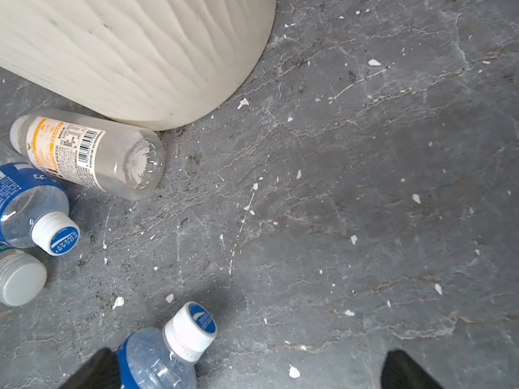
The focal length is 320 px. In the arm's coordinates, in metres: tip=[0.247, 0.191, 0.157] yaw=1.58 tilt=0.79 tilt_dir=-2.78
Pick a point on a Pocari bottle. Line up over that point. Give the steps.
Pocari bottle: pixel (19, 202)
Going straight down, the gripper lands at: (318, 309)
Offset right in the picture ≈ -0.237 m
Offset up in the picture ≈ 0.079 m
Picture right, in the arm's axes = (cos(yaw), sin(yaw)) = (cos(1.58), sin(1.58)) = (-0.009, 1.000)
Picture up, in the arm's axes = (-sin(yaw), cos(yaw)) = (-1.000, -0.009)
Move = offset right * picture right + offset up * picture up = -0.237 * (-0.009, 1.000) + 0.079 * (-1.000, -0.009) = (-0.077, -0.238) m
New position = tip + move = (0.247, 0.191) + (-0.077, -0.238) = (0.170, -0.047) m
Length of the move = sqrt((-0.077)^2 + (-0.238)^2) = 0.250 m
Already lined up (within 0.02 m)? 0.250 >= 0.02, so no
